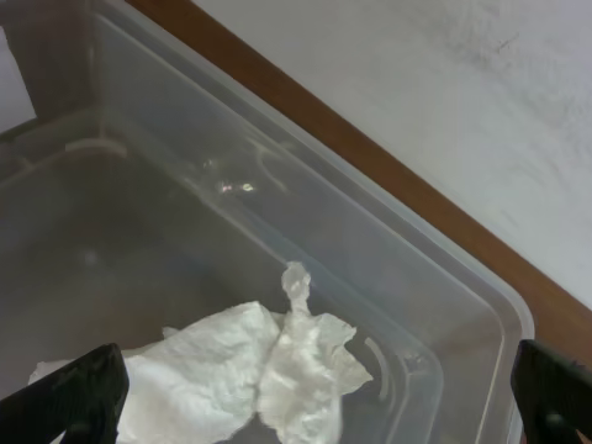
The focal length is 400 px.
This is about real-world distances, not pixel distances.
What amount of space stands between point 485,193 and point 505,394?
0.22 meters

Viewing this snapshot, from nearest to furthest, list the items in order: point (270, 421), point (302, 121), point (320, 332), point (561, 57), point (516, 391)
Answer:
point (516, 391)
point (270, 421)
point (320, 332)
point (561, 57)
point (302, 121)

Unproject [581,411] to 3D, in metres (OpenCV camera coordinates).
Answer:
(0.051, 0.034, 0.068)

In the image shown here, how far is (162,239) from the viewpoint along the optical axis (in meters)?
0.27

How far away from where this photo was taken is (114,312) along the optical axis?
0.24 m

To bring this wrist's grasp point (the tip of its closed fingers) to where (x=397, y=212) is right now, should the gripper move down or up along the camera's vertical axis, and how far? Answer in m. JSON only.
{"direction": "up", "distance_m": 0.039}

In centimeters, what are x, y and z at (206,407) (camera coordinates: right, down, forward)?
(-4.5, 9.4, 20.6)

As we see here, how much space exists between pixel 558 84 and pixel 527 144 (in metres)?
0.05

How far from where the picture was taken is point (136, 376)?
19.9cm

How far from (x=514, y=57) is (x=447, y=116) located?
67 millimetres

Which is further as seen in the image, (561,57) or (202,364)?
(561,57)

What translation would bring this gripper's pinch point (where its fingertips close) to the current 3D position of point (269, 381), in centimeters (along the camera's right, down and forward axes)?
(-2.0, 5.3, 12.3)

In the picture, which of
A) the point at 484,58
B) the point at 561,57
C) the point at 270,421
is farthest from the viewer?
the point at 484,58

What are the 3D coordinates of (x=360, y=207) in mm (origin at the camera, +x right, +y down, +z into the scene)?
(39, -8, 237)

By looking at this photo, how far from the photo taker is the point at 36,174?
27.3 cm

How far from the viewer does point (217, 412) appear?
207 mm

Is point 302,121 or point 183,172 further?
point 302,121

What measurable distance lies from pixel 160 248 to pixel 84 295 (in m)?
0.05

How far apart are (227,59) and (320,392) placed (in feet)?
1.03

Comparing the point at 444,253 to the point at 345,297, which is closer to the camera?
the point at 444,253

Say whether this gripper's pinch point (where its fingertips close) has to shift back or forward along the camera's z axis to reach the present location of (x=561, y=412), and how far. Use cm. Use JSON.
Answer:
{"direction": "back", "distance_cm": 2.1}

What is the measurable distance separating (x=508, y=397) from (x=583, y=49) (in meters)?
0.23

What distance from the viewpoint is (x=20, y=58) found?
0.24 m

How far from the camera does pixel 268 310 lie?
26.5 centimetres

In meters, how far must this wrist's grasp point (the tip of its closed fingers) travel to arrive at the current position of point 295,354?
0.14

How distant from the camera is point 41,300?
0.23 metres

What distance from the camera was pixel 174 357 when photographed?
213 mm
